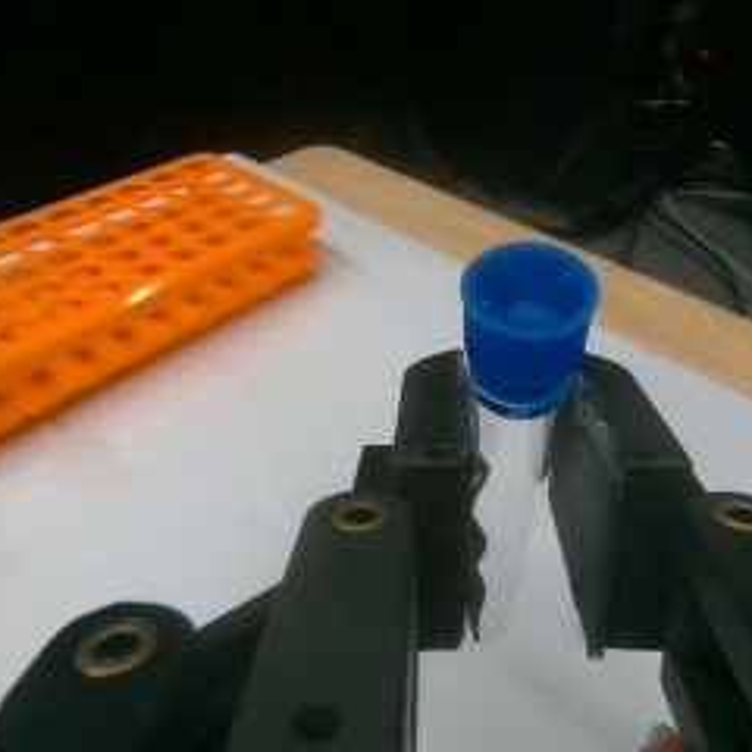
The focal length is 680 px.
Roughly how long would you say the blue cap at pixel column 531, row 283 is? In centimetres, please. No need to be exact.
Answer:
Around 2 cm long.
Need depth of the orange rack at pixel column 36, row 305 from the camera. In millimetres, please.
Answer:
It's 331 mm away.
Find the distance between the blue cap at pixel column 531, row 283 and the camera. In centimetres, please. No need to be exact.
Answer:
The camera is 8 cm from the blue cap at pixel column 531, row 283.
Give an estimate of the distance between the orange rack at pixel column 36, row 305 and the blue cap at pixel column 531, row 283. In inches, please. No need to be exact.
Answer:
Close to 13 in.
